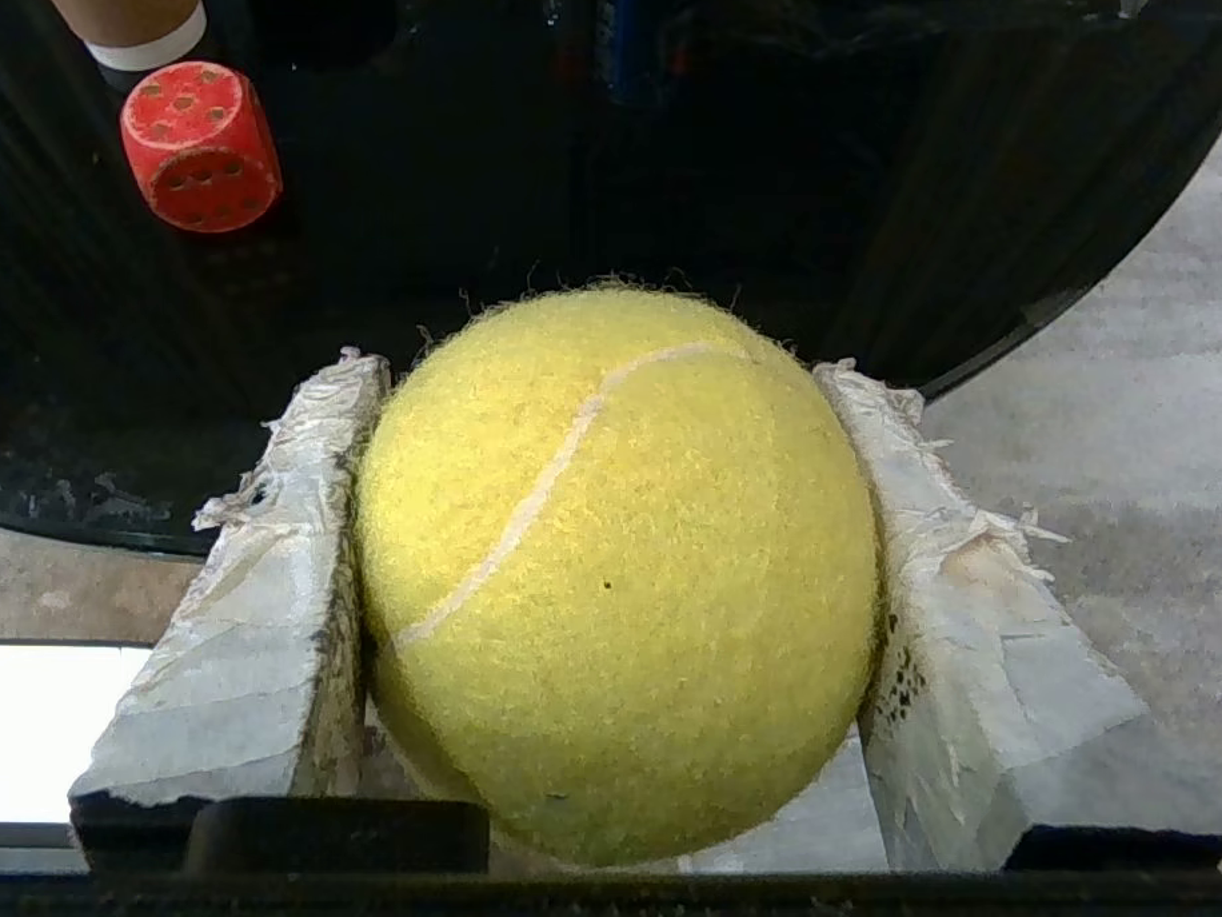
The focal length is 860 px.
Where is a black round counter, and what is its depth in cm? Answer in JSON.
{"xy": [867, 223], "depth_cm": 35.4}
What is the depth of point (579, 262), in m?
0.348
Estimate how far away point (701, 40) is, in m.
0.403
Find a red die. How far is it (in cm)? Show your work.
Position in the image: (200, 147)
Endpoints: (131, 172), (269, 126)
Apparent size = √((269 − 131)² + (172 − 126)²) = 145 px
Actual size ≈ 5.5 cm
Depth = focal length × actual size ÷ apparent size = 860 × 5.5 ÷ 145 = 32.6 cm
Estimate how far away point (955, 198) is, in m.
0.359
